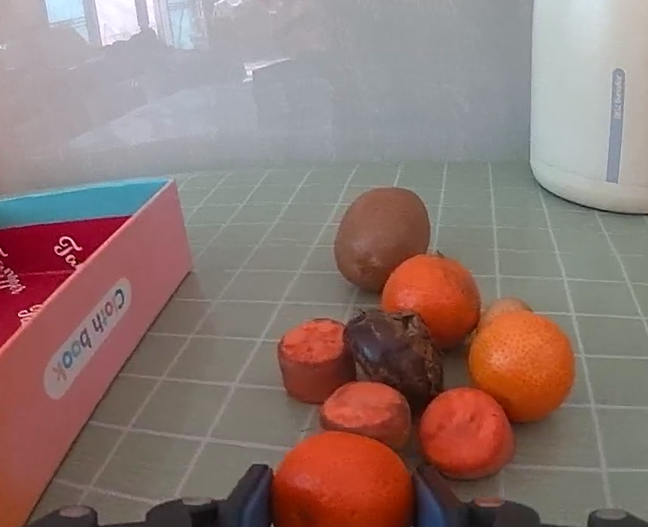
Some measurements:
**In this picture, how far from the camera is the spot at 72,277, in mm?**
The depth is 204 mm.

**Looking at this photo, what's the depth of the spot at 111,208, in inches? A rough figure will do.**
The camera is 13 in from the spot at 111,208.

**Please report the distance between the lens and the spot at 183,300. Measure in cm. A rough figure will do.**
Around 29 cm.

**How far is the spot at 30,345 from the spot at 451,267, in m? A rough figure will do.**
Approximately 0.16 m.

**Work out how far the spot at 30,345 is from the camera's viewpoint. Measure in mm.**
Depth: 177 mm.

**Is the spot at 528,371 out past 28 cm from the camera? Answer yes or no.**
no

